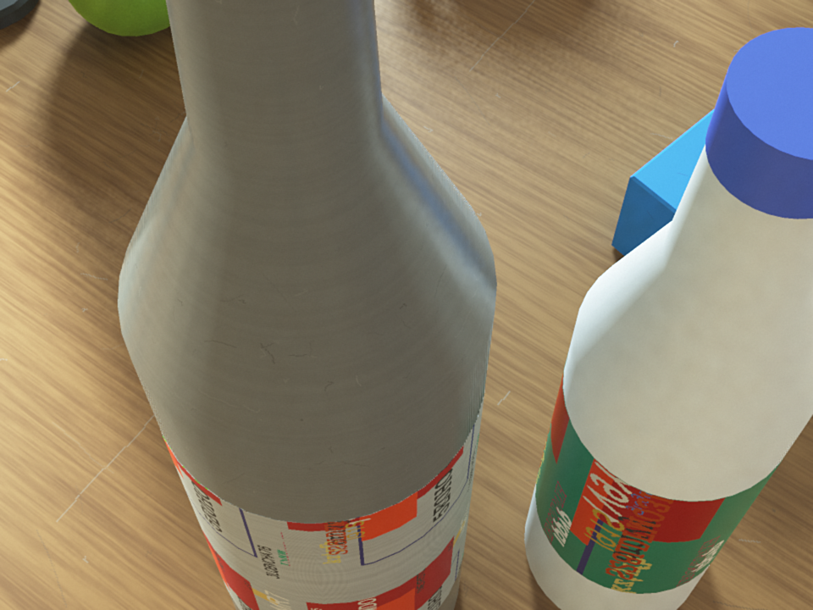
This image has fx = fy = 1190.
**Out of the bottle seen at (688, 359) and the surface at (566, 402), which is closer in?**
Should be the bottle seen at (688, 359).

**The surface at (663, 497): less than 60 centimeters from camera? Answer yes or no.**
yes

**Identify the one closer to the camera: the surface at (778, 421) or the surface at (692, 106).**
The surface at (778, 421), it seems.

